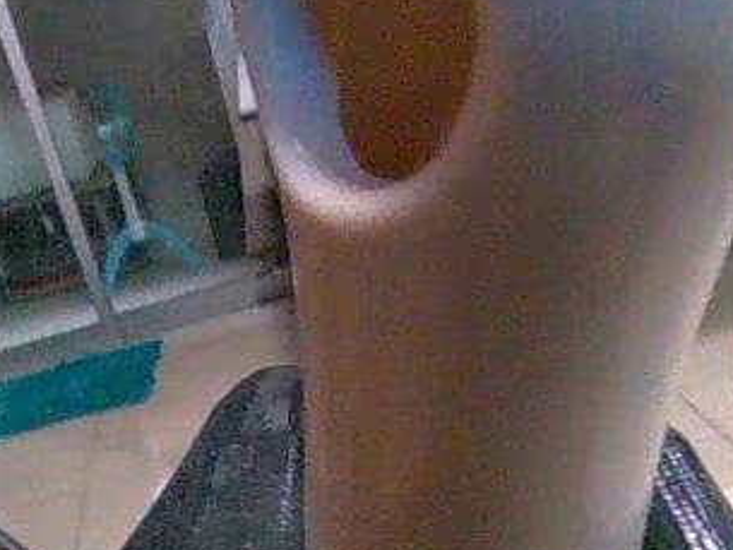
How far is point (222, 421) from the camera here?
8.4cm

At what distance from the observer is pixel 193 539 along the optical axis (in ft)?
0.215

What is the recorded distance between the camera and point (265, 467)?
0.070 m

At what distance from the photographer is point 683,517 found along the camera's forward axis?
69 millimetres

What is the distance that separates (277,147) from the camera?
0.065 m

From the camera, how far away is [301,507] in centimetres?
6.6
